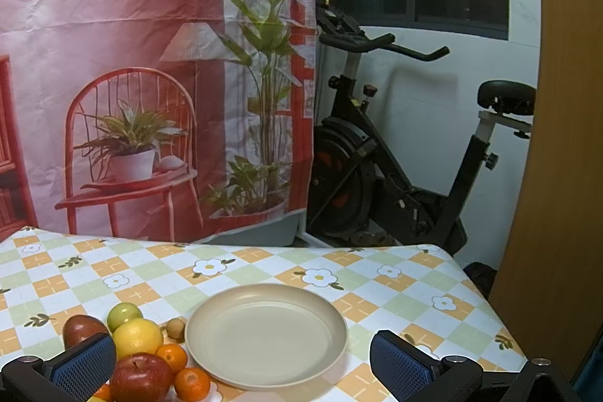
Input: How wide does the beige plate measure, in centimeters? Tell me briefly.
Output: For the beige plate, the width is 19.6 cm.
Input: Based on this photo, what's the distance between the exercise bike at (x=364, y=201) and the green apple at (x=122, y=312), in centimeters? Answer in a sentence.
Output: The real-world distance between the exercise bike at (x=364, y=201) and the green apple at (x=122, y=312) is approximately 121.1 cm.
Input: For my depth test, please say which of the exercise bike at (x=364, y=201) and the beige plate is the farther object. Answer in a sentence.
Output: Ranking the exercise bike at (x=364, y=201) and the beige plate by depth, the farther comes out as the exercise bike.
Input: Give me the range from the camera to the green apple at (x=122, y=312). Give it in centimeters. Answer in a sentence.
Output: Along the camera's viewing axis, the green apple at (x=122, y=312) is 47.1 cm out.
